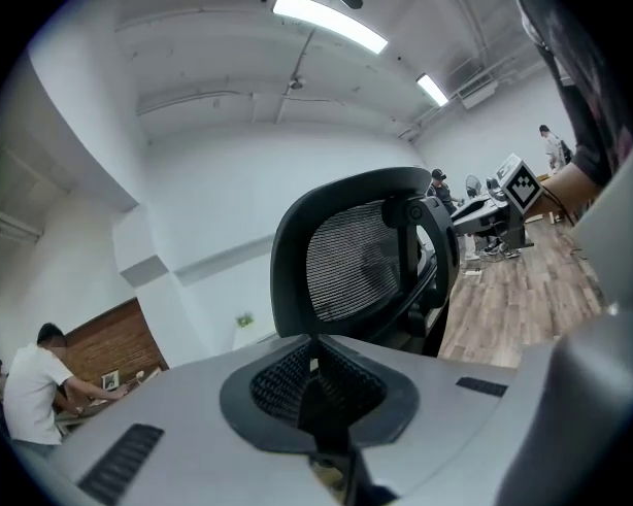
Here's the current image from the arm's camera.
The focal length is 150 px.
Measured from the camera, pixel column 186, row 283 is 1264 millimetres away.
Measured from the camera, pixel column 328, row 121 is 2212 millimetres away.
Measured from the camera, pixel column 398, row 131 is 2952 millimetres away.
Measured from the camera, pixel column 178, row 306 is 1053 millimetres away.
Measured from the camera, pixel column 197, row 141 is 1358 millimetres away.
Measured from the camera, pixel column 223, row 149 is 1480 millimetres away.
